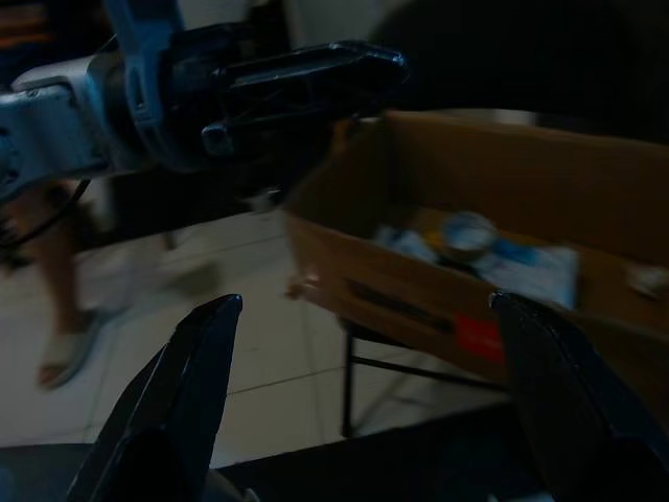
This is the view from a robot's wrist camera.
Which has the larger depth value, the light shoe at column 68, row 350 or pixel column 70, row 156? The light shoe at column 68, row 350.
Is pixel column 59, row 387 or is pixel column 285, row 433 the farther one from the camera? Pixel column 59, row 387.
Which of pixel column 75, row 89 and pixel column 314, row 431 is at the front, depth-wise? Pixel column 75, row 89.
how far away is pixel column 82, row 118 from the light shoe at column 68, row 350 109.9 cm.
Is the camera closer to pixel column 82, row 118 than to pixel column 323, row 277? True or false? True.
